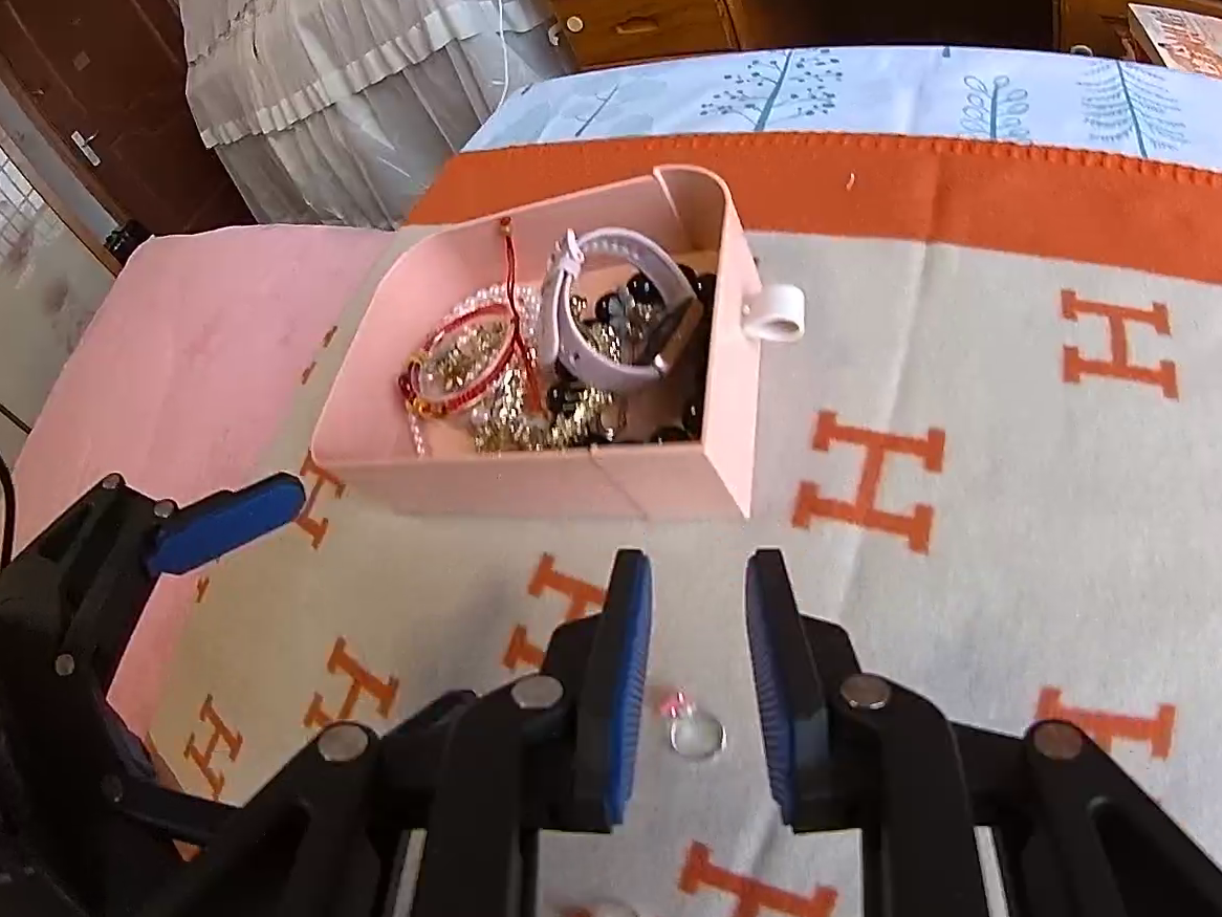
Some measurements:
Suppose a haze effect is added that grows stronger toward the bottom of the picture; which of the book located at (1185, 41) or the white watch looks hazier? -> The white watch.
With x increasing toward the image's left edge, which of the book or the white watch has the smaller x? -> The book.
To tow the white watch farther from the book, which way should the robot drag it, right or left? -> Left.
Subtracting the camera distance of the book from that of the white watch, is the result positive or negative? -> Negative.
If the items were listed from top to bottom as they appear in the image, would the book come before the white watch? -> Yes.
